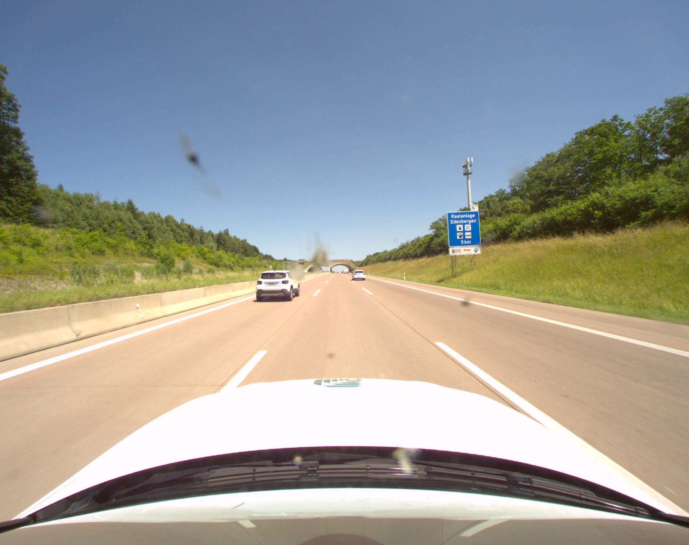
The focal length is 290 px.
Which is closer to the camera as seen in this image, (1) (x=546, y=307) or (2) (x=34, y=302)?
(2) (x=34, y=302)

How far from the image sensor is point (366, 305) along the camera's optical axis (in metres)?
12.4

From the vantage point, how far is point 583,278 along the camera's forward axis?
16.3m

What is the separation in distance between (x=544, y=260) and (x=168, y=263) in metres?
59.7

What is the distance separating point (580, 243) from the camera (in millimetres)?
20474

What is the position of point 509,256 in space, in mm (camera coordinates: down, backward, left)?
(-1424, -27417, -14970)

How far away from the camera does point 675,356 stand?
16.9 feet

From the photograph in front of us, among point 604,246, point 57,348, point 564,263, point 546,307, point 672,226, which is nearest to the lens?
point 57,348

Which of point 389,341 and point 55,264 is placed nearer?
point 389,341

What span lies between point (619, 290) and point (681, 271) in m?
2.22

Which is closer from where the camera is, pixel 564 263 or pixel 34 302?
pixel 34 302

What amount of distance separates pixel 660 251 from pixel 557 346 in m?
14.1

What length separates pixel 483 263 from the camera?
29772 mm

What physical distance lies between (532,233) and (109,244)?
64953 millimetres

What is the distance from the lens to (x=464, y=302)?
13.0m

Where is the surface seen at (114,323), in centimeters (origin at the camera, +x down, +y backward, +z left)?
(137, -779, 627)

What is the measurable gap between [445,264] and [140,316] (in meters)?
36.8

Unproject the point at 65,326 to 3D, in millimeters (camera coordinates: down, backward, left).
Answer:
(1217, -6494, 6368)

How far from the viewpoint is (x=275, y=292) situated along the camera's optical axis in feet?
39.8

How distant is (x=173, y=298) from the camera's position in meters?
10.9

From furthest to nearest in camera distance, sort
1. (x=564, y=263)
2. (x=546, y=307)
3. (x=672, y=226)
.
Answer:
(x=564, y=263) > (x=672, y=226) > (x=546, y=307)

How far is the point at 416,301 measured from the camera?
13.8 m

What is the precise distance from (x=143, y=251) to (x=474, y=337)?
67237 mm
